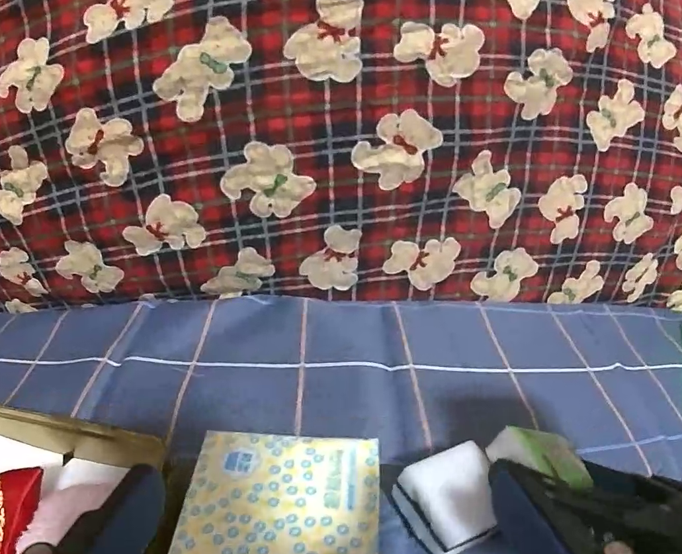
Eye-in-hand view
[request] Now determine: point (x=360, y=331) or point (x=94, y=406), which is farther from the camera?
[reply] point (x=360, y=331)
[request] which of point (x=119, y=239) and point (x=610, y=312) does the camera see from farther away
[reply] point (x=610, y=312)
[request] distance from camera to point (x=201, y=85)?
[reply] approx. 10.9 inches
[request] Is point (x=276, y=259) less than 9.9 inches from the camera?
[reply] nope
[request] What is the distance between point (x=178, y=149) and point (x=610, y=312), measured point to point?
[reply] approx. 19.3 inches
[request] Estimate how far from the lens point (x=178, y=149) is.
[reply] approx. 11.9 inches
